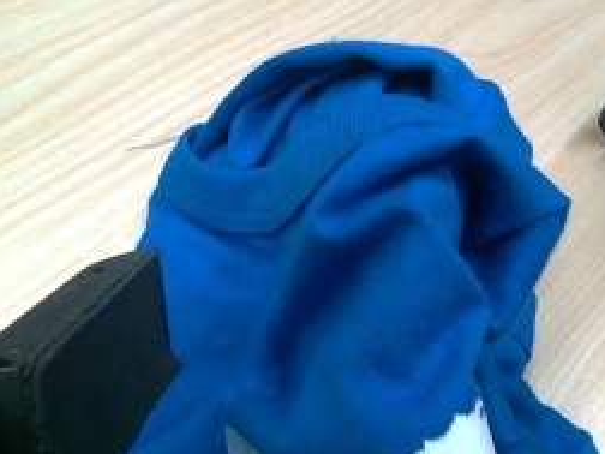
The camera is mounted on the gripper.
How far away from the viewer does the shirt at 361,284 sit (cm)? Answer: 8.8 cm
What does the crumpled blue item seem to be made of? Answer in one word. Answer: Fabric
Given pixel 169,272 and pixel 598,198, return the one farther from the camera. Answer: Pixel 598,198
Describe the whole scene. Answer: A crumpled blue garment with a bit of white at the bottom lies on a light wood-grain surface. A black gripper part reaches in from the lower left, and a small dark object is just visible at the right edge.
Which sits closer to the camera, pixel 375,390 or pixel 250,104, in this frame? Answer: Pixel 375,390
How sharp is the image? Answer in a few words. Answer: Slightly soft and grainy
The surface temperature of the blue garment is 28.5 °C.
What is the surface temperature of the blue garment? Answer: The surface temperature of the blue garment is 28.5 °C.
